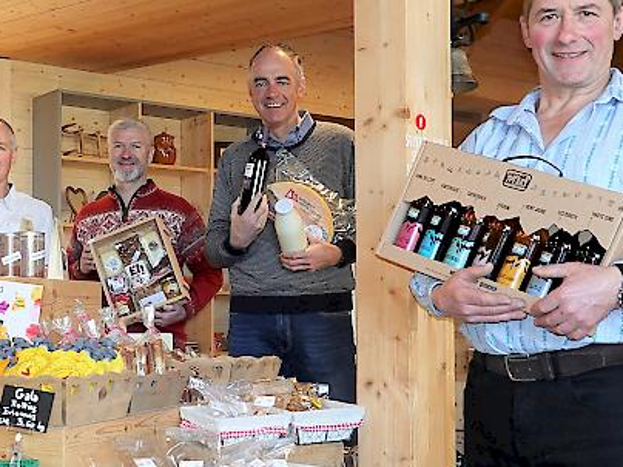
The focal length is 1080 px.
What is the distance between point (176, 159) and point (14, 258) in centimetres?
458

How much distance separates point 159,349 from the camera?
267 cm

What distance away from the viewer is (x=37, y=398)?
2.21m

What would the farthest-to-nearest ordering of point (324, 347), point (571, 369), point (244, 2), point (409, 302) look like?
1. point (244, 2)
2. point (324, 347)
3. point (409, 302)
4. point (571, 369)

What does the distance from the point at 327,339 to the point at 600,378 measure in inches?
55.2

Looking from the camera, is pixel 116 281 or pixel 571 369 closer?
pixel 571 369

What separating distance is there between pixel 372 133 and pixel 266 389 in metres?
0.71

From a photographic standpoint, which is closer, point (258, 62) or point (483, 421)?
point (483, 421)

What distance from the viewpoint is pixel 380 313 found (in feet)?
8.99

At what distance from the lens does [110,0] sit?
565 cm

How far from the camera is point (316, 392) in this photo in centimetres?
280

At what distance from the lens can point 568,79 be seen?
2059 mm

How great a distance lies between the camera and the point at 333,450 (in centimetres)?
269

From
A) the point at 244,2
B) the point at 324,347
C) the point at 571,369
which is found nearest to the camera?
the point at 571,369

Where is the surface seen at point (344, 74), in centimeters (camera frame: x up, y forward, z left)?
(124, 850, -26)

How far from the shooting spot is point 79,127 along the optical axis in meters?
7.03

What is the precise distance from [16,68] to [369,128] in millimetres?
4592

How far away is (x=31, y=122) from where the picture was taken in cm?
686

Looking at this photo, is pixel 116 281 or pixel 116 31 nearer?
pixel 116 281

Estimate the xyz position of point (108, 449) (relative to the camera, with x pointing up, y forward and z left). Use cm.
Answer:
(-48, 235, 45)

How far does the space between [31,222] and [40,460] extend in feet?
3.81

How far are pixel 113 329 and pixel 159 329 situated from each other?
88 centimetres

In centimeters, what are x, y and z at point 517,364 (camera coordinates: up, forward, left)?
(-24, 202, -38)
